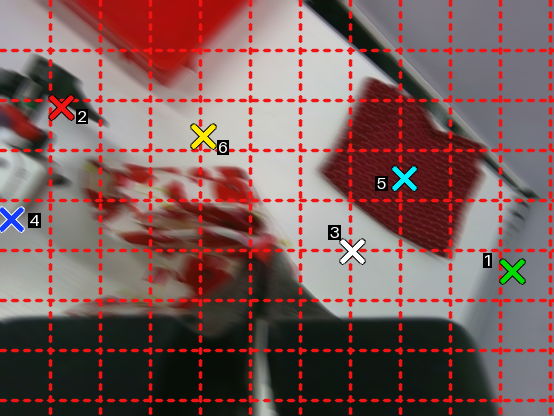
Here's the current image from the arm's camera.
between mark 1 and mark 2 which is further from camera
Mark 1 is the farther one.
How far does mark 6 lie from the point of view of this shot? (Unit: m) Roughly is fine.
Roughly 0.46 m from the viewpoint.
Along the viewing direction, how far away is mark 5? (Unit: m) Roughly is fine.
I'd estimate 0.54 m.
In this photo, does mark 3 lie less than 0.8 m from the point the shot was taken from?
Yes.
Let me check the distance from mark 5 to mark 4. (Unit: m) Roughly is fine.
They're about 0.53 m apart.
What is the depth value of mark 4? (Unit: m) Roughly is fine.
Maybe 0.38 m.
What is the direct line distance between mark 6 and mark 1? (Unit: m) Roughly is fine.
My estimate is 0.58 m.
